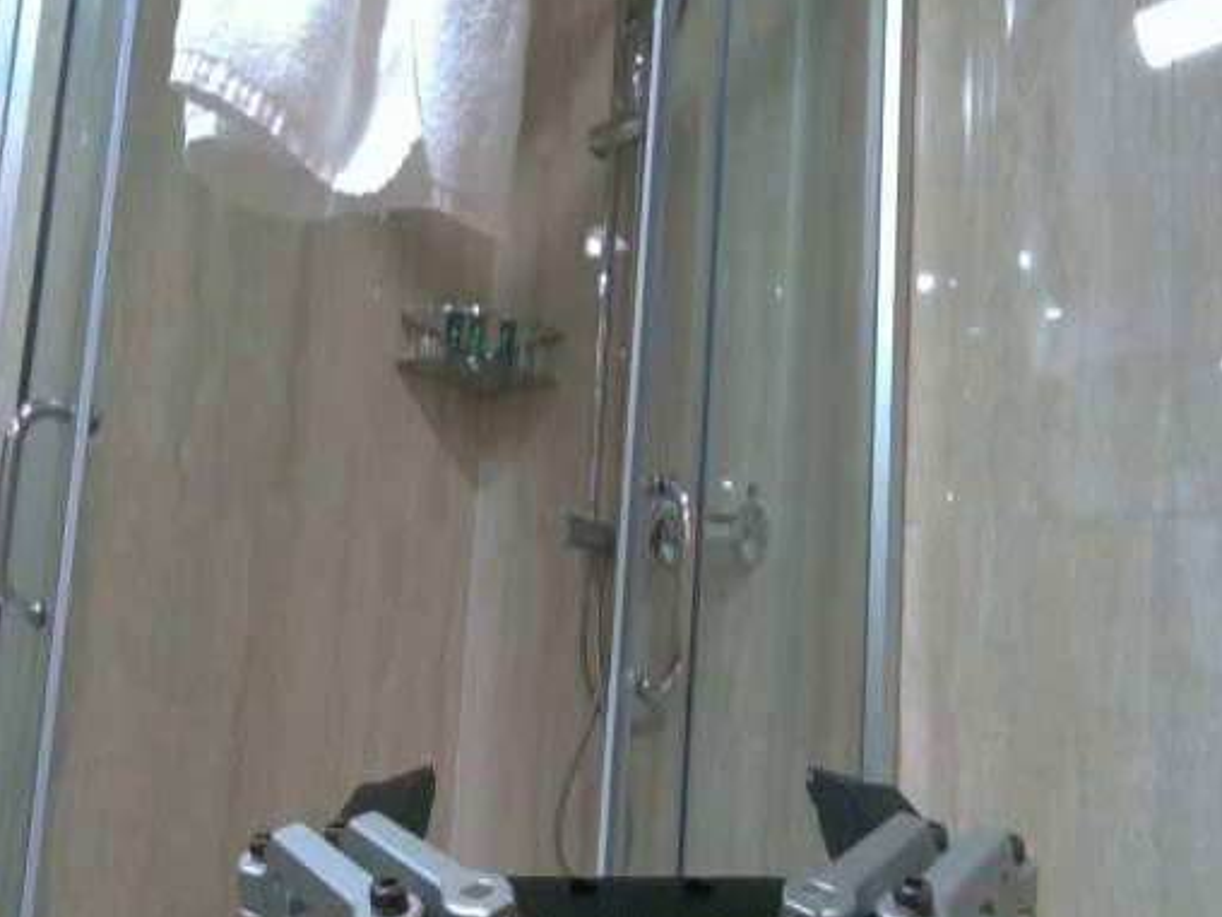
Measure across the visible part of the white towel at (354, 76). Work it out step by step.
True size ≈ 22.9 cm
Endpoints: (175, 63), (520, 89)
Size in the image = sqrt((520 - 175)^2 + (89 - 63)^2) = 346 px
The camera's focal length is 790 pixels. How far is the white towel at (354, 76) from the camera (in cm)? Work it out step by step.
Depth = focal length * true size / size in the image = 790 * 22.9 / 346 = 52.3 cm
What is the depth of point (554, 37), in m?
1.58
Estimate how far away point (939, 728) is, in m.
0.91
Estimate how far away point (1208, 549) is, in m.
0.75
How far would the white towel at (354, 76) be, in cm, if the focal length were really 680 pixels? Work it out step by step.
Depth = focal length * true size / size in the image = 680 * 22.9 / 346 = 45.0 cm
